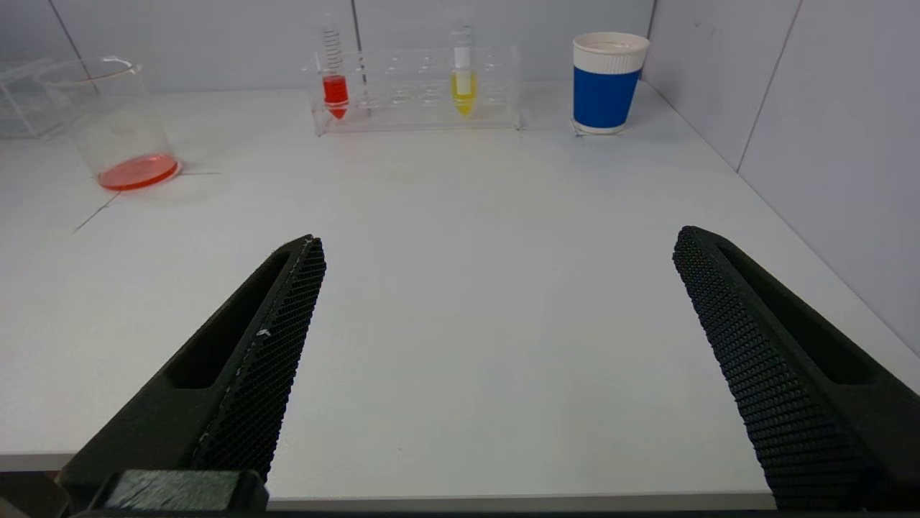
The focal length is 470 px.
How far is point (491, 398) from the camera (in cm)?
25.5
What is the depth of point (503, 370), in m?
0.27
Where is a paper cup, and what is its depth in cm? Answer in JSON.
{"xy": [608, 56], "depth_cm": 45.9}
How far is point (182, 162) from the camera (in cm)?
49.5
